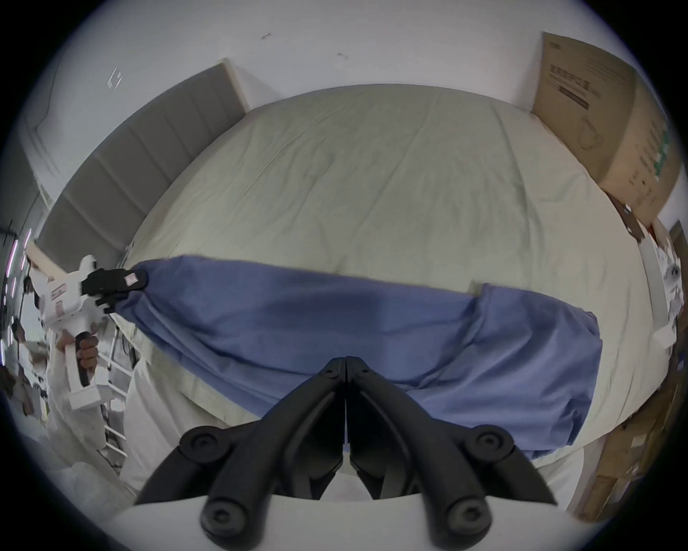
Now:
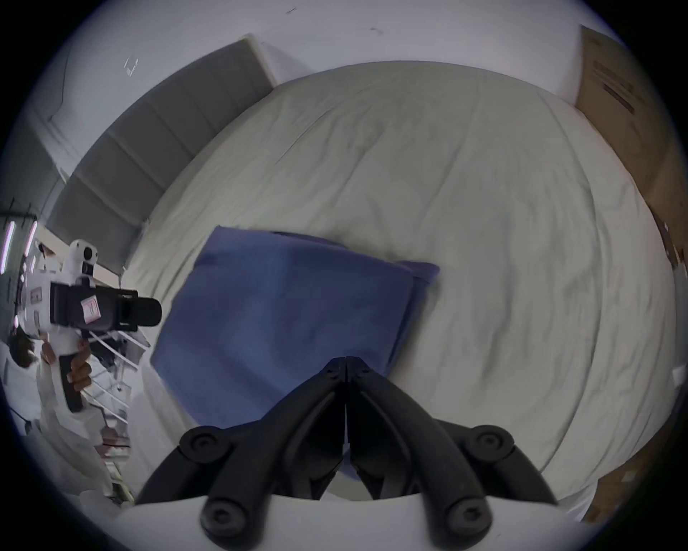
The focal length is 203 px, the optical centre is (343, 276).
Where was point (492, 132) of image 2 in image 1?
[430, 150]
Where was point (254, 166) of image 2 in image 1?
[228, 195]
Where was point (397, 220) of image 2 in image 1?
[336, 237]
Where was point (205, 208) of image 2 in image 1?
[187, 232]
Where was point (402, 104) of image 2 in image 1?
[354, 132]
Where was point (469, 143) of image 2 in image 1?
[406, 164]
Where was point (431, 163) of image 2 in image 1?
[369, 186]
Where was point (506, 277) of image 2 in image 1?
[424, 273]
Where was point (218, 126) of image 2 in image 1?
[195, 151]
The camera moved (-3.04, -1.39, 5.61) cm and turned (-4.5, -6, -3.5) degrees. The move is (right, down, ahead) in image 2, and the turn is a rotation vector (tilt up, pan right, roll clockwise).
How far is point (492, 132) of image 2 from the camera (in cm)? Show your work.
Same point in image 1: (430, 150)
Lens distortion: too large to triangulate
Depth ≈ 20.6 cm
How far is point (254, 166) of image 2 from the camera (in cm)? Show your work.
Same point in image 1: (228, 195)
Lens distortion: too large to triangulate
Depth ≈ 30.3 cm
